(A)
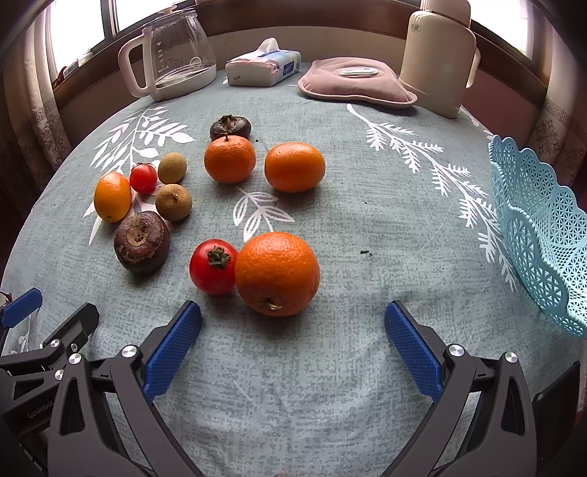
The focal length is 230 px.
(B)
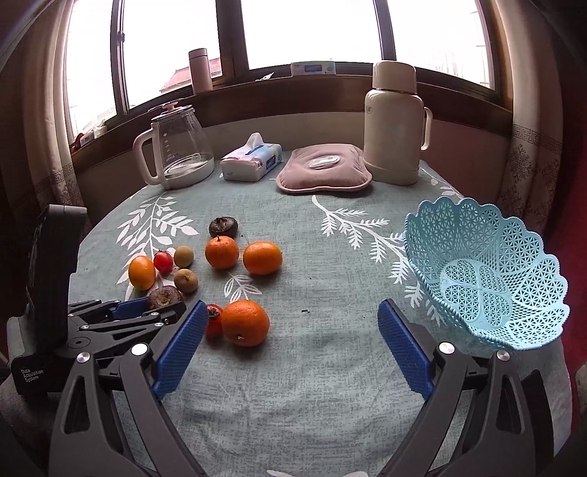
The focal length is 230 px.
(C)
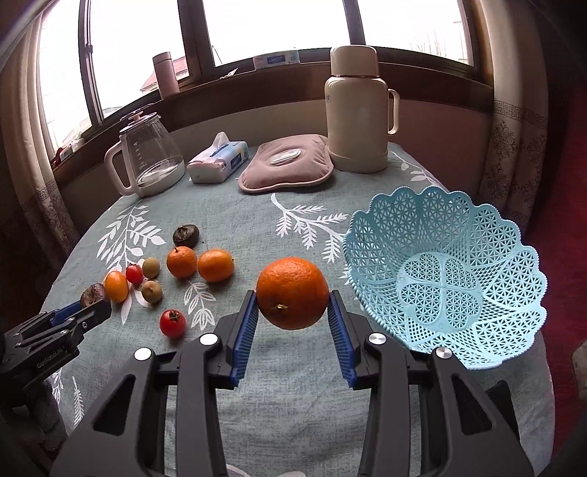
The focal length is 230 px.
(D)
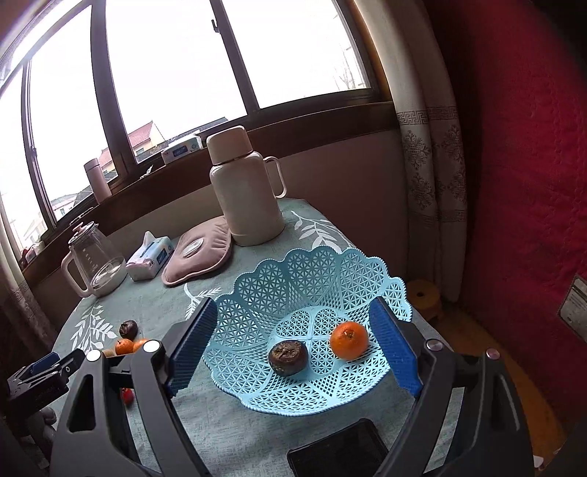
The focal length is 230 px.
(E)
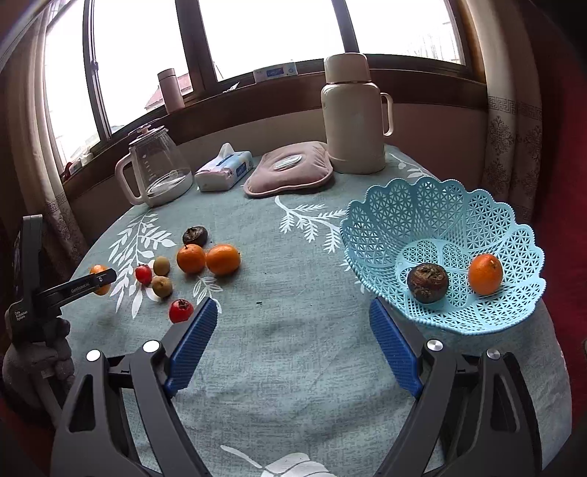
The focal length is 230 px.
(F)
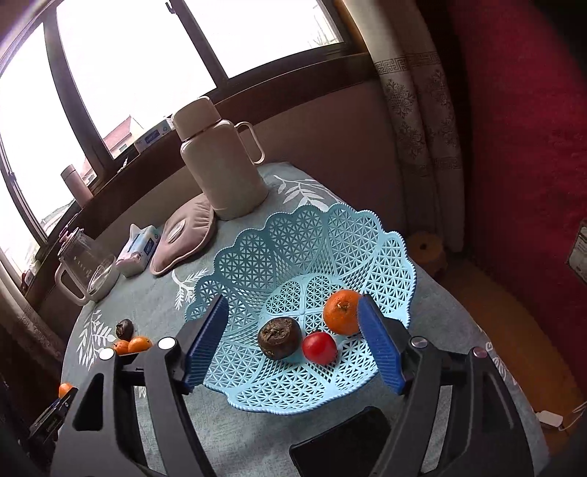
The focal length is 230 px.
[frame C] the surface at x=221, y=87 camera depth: 51.1 centimetres
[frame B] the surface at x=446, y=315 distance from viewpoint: 13.0 centimetres
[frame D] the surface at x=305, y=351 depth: 21.0 centimetres
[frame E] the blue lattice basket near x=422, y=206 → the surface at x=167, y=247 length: 38.9 centimetres
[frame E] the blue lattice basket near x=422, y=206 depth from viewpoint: 25.0 centimetres
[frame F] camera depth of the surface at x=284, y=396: 13.8 centimetres
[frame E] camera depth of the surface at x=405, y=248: 23.5 centimetres
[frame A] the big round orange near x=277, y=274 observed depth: 8.8 centimetres
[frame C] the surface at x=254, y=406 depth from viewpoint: 13.7 centimetres
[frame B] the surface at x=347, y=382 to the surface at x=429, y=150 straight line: 73.5 centimetres
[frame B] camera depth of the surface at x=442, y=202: 23.2 centimetres
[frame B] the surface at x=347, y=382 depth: 14.0 centimetres
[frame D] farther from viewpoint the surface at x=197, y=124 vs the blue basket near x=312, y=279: the surface at x=197, y=124
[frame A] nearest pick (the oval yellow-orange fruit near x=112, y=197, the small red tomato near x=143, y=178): the oval yellow-orange fruit
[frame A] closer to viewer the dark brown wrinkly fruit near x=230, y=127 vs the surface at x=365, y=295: the surface at x=365, y=295
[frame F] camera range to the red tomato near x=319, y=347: 16.4 centimetres
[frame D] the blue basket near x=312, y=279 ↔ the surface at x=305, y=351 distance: 11.0 centimetres
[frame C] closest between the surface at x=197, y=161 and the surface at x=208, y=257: the surface at x=208, y=257
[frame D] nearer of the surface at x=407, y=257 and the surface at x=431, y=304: the surface at x=431, y=304
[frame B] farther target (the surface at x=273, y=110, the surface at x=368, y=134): the surface at x=273, y=110
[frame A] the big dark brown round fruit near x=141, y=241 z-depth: 11.7 centimetres
